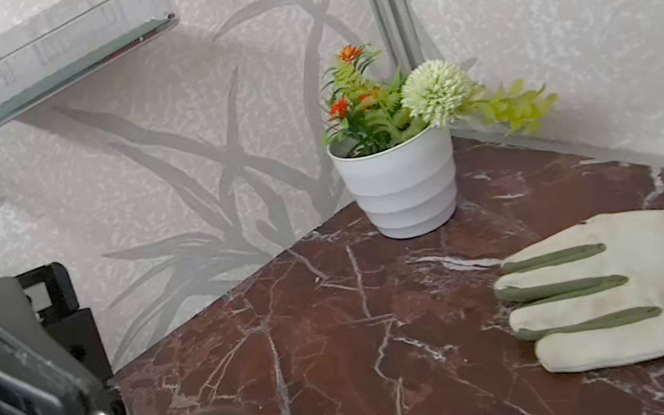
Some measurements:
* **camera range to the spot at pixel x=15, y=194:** 623 mm
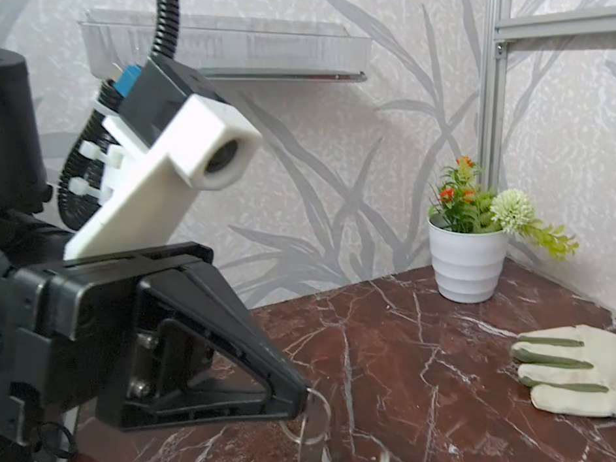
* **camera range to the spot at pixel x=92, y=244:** 204 mm
